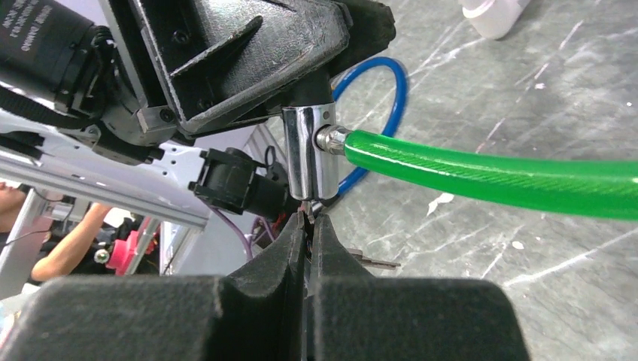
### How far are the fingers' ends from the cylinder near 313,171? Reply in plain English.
Straight-line range from the fingertips to the cylinder near 313,171: 27 millimetres.

